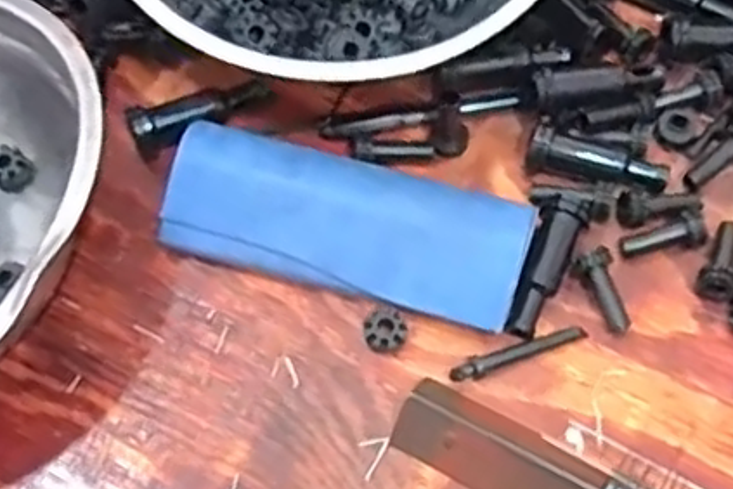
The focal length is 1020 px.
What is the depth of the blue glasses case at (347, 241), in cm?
45.4
